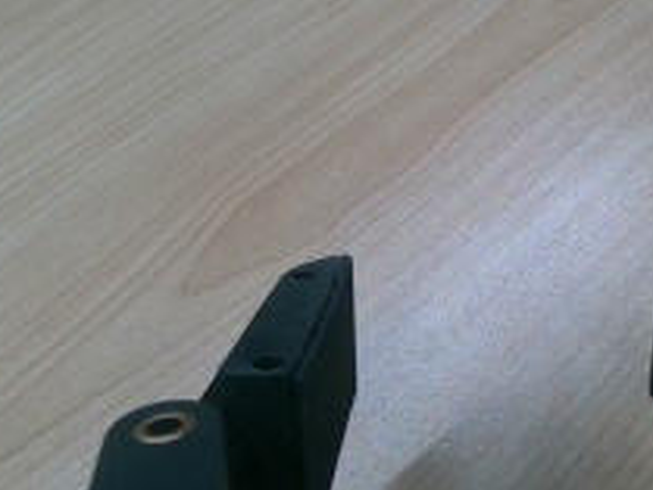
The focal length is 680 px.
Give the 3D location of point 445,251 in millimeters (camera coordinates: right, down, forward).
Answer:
(25, 1, 142)

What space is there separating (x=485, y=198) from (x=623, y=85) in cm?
4.8

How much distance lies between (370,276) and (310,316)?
5.9 cm

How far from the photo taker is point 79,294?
16.0 cm

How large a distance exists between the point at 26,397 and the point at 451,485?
0.289 ft

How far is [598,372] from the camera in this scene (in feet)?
0.385

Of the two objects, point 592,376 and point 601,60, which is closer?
point 592,376

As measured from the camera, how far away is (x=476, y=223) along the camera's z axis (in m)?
0.144

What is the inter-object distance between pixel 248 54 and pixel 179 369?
0.321ft

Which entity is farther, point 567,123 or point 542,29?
point 542,29

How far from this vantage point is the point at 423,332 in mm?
132

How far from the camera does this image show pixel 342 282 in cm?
9.5

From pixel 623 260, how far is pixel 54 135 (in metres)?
0.150

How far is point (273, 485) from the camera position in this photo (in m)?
0.075

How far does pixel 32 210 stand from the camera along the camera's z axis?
181mm

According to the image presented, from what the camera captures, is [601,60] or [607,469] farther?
[601,60]

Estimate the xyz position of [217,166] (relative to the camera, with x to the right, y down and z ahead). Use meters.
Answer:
(-0.026, -0.019, 0.175)

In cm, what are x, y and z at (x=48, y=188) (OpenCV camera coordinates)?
(-6.8, -1.4, 18.4)

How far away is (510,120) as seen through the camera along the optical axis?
0.527ft

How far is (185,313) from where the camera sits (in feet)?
0.491

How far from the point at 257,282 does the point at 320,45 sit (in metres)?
0.079

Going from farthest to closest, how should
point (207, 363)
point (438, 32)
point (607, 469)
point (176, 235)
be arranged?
1. point (438, 32)
2. point (176, 235)
3. point (207, 363)
4. point (607, 469)

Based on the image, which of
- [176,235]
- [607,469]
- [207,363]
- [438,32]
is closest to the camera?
[607,469]
